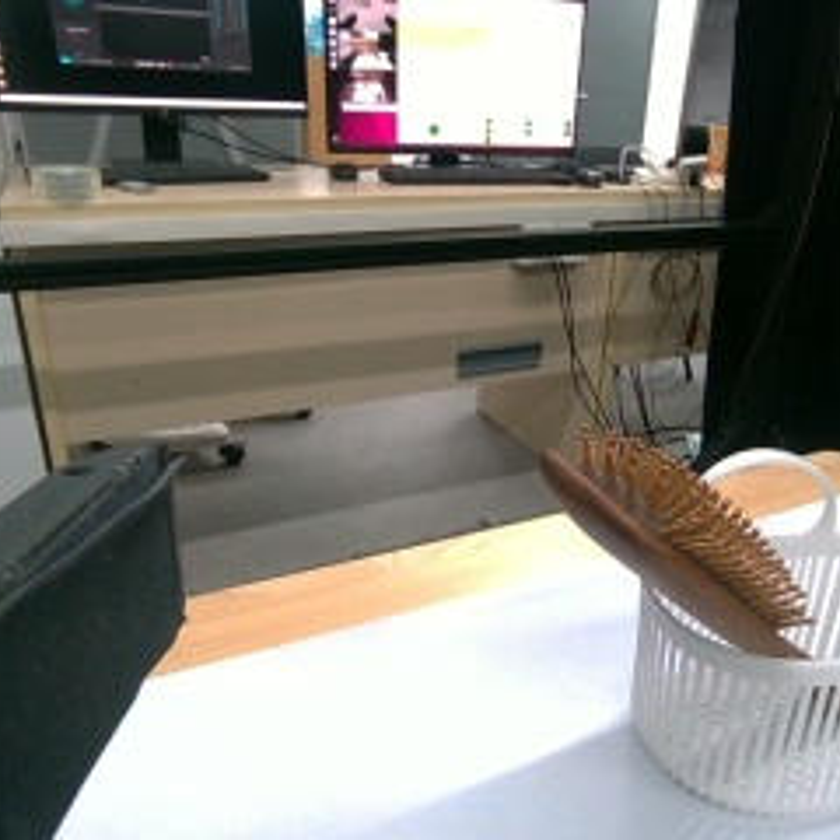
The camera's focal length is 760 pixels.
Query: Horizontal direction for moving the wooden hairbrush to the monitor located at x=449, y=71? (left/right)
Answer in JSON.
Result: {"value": "left"}
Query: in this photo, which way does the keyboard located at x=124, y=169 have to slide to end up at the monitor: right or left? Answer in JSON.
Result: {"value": "right"}
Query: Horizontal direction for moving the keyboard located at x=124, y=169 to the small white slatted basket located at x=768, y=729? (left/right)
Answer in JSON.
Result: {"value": "right"}
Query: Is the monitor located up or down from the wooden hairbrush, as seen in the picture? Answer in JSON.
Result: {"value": "up"}
